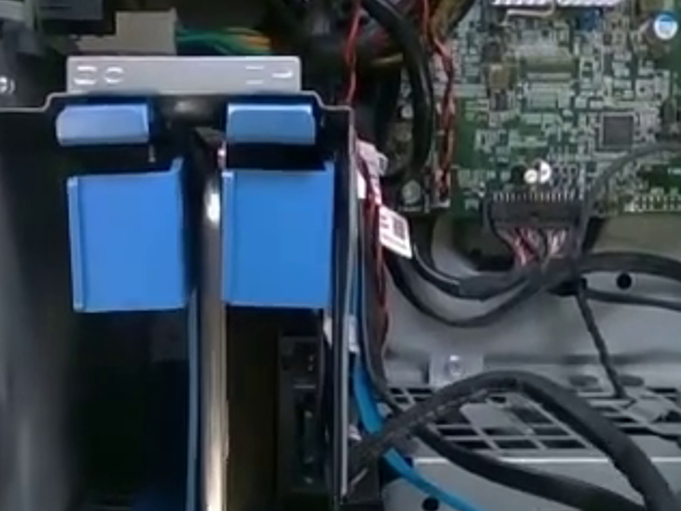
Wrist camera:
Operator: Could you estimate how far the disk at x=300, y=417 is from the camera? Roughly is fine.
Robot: 17 centimeters
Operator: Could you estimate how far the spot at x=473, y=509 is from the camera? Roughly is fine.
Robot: 22 centimeters
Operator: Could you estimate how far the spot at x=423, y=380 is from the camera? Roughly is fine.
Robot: 32 centimeters
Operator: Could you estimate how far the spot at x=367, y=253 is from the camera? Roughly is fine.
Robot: 25 centimeters
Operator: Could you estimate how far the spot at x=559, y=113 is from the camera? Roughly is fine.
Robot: 31 centimeters
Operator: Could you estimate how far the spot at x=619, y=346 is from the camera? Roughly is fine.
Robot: 33 centimeters
